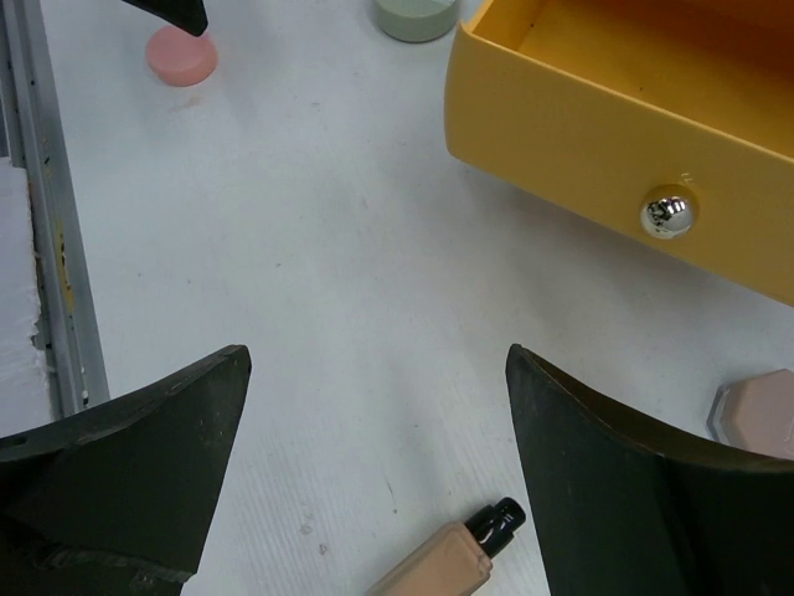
- Does reaching the beige compact near <757, 416> mean moving the hand left or right?
- Right.
- Horizontal alignment with the tan bottle near <453, 565> requires moving which way, left or right?
- Right.
- What forward advance puts the fingertips level with the beige compact near <757, 416>? Use meters. No need to be exact.
- Approximately 0.05 m.
- Estimate the distance between the camera and the tan bottle near <453, 565>. Use meters. No need to be exact.
- Approximately 0.26 m.
